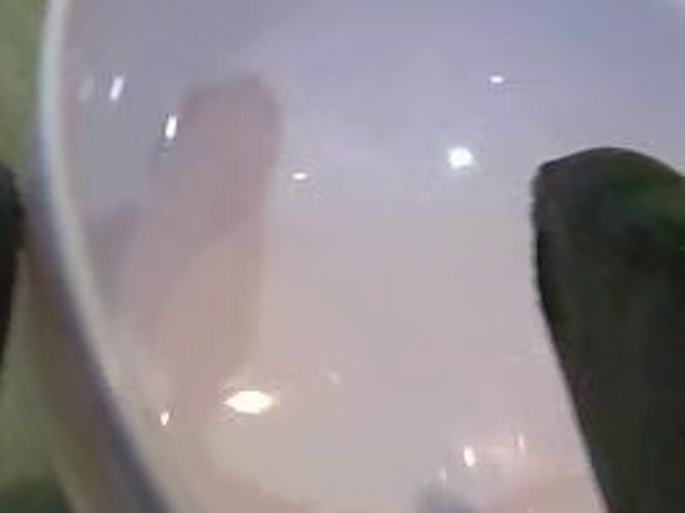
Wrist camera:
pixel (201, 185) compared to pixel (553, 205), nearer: Pixel (553, 205)
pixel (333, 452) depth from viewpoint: 151 millimeters
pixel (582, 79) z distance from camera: 180 millimeters
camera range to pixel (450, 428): 159 millimeters
